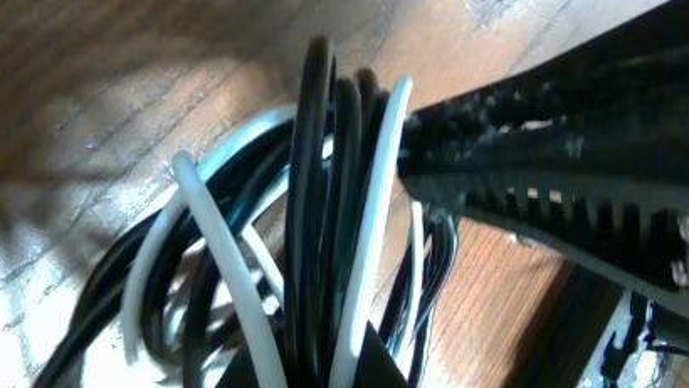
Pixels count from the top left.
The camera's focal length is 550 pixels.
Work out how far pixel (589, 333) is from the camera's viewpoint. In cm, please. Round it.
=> 29 cm.
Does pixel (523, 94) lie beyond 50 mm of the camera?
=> Yes.
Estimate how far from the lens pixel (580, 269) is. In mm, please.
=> 313 mm.
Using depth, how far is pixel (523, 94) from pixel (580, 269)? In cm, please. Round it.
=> 23 cm.
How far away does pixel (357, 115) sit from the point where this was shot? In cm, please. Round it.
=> 9 cm.
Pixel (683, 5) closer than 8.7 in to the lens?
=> Yes.
